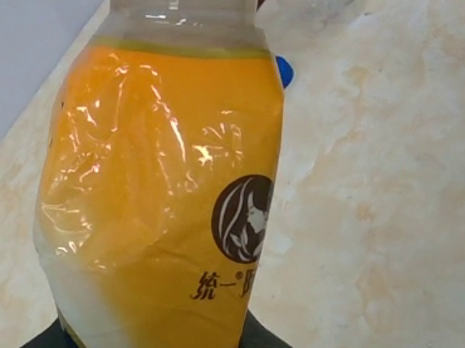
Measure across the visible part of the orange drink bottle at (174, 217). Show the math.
Physical size: about 3.7 cm
Endpoints: (39, 192), (264, 234)
Apparent size = sqrt((264 - 39)^2 + (234 - 192)^2) = 229 px
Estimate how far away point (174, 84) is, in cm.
8.1
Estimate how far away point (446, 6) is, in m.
0.360
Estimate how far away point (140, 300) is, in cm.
8.2
